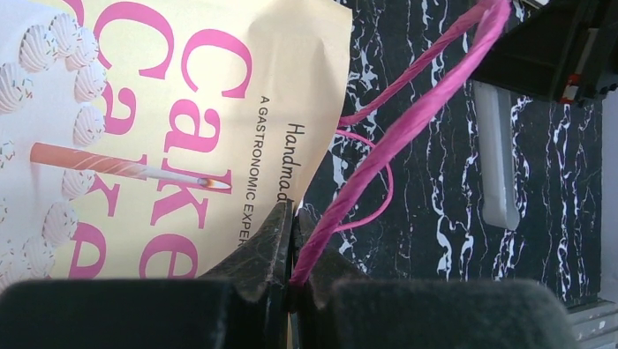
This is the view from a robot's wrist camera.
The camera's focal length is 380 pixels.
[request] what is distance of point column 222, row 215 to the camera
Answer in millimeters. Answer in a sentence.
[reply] The camera is separated from point column 222, row 215 by 169mm.
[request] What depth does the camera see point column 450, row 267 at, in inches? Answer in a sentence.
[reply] Seen from the camera, point column 450, row 267 lies at a depth of 17.4in.
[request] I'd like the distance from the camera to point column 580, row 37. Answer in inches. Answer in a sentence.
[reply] Measured from the camera, point column 580, row 37 is 9.4in away.
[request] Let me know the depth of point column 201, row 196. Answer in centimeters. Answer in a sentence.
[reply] Measured from the camera, point column 201, row 196 is 16.7cm away.
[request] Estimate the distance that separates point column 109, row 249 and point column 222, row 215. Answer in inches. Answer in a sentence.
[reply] From point column 109, row 249 to point column 222, row 215 it is 1.9in.
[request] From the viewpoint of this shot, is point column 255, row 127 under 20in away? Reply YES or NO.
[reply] YES
